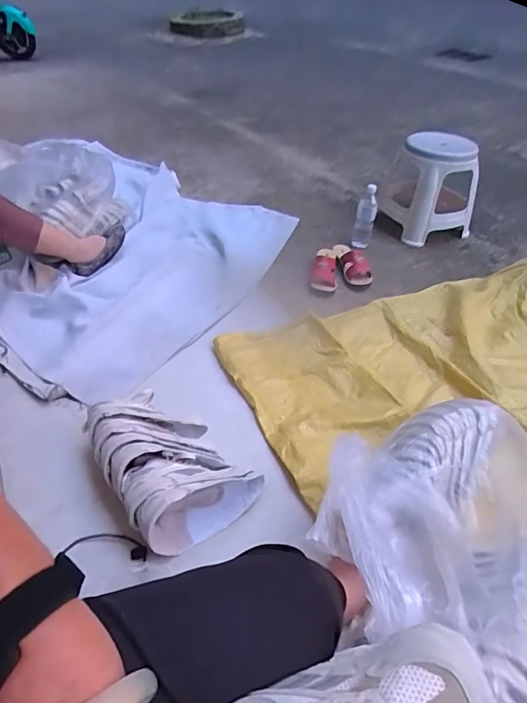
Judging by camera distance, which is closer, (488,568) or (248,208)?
(488,568)

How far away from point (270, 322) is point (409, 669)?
99.9cm

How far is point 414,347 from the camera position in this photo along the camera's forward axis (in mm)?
1162

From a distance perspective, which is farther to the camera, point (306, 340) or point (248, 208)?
point (248, 208)

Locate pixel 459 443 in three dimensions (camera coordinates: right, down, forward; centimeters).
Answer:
(34.9, 16.5, 77.8)

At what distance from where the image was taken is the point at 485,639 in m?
0.547

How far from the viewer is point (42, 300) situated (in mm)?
1228

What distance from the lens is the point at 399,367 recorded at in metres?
1.120

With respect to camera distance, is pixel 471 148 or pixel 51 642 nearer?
pixel 51 642

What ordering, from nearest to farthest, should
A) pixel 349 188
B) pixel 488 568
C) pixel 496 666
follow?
pixel 496 666 < pixel 488 568 < pixel 349 188

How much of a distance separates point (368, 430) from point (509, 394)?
369 millimetres

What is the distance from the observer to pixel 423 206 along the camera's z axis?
1.554 meters

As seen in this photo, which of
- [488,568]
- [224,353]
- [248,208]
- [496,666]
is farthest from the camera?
[248,208]

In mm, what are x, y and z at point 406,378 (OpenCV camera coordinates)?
(354, 66, 1078)

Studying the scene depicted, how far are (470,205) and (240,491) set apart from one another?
1385 millimetres

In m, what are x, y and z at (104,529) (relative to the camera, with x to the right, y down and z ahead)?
(-0.298, 0.333, 0.816)

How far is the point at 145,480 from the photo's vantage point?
722 mm

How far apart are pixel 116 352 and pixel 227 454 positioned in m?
0.410

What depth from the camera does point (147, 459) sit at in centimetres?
78.2

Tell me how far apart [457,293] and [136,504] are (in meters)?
1.099

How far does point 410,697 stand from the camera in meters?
0.305

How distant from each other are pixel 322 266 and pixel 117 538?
0.945 m

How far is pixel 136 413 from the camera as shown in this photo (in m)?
0.843
